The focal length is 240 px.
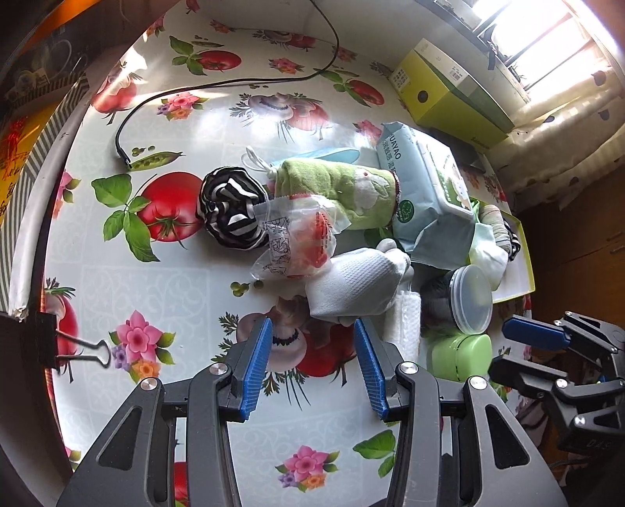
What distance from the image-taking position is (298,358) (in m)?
0.183

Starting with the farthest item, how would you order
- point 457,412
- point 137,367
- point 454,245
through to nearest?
point 454,245
point 137,367
point 457,412

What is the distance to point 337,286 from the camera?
17.1 cm

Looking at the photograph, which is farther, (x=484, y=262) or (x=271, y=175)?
(x=484, y=262)

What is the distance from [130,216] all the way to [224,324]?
0.124m

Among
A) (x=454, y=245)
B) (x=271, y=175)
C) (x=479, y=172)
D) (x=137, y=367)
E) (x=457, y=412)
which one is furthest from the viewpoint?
(x=479, y=172)

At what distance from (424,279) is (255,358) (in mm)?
220

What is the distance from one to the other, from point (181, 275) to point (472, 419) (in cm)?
19.5

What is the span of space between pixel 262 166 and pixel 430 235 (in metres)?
0.168

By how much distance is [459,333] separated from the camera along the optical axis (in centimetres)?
20.0

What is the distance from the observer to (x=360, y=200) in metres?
0.198

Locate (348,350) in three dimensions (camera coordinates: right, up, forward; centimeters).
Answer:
(3.3, -7.8, 19.9)

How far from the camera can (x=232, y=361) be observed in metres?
0.084

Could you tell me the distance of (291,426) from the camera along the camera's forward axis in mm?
165

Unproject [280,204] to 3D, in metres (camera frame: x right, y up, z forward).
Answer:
(-0.022, 0.041, 0.170)

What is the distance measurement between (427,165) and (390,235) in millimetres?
86

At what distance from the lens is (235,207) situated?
0.580ft

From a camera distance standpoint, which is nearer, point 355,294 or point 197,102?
point 355,294

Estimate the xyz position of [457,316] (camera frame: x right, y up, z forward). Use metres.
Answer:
(0.134, -0.050, 0.186)

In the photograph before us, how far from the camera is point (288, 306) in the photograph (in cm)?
19.2

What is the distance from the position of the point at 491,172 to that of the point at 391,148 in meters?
0.415

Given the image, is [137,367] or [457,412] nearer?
[457,412]

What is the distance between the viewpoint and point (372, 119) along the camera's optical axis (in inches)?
11.89
